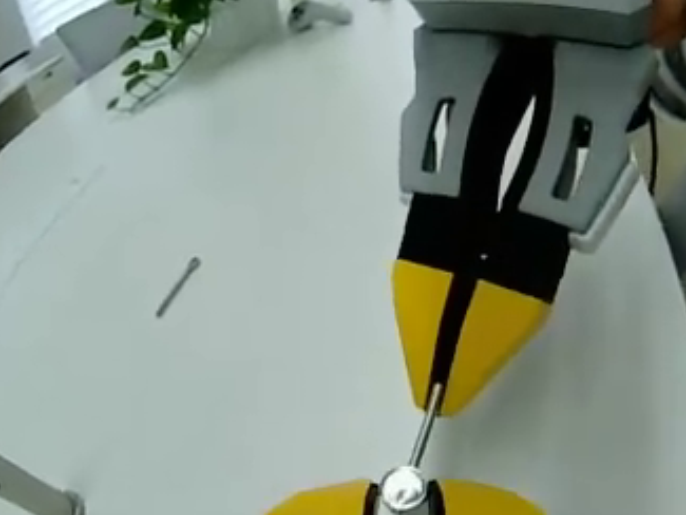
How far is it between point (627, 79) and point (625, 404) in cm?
14.5

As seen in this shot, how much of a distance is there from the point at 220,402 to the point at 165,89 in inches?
24.54

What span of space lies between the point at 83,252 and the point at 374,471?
326 millimetres

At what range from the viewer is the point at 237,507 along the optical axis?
0.175m

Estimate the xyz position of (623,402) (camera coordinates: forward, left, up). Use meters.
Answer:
(0.169, -0.128, -0.066)

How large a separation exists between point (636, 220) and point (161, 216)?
36.9cm

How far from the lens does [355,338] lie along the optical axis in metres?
0.230

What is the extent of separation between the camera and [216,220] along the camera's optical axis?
340 mm

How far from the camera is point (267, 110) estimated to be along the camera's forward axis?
482 mm

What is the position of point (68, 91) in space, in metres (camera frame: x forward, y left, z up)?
(2.548, 1.941, 1.169)

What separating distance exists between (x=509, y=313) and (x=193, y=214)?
296 mm

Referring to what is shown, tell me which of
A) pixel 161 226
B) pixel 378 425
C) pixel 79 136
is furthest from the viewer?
pixel 79 136

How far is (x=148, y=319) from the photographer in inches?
10.83

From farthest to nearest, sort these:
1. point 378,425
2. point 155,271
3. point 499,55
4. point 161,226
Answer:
point 161,226
point 155,271
point 378,425
point 499,55

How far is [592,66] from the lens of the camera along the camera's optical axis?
11.0cm

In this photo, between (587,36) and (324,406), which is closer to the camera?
(587,36)

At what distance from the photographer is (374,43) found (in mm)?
607

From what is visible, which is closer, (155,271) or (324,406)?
(324,406)

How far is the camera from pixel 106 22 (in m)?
1.097

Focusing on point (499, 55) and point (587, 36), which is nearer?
point (587, 36)

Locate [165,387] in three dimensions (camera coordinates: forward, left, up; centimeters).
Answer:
(23.2, 10.2, -7.1)

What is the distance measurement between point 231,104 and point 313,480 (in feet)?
1.552

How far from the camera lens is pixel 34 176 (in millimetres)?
566
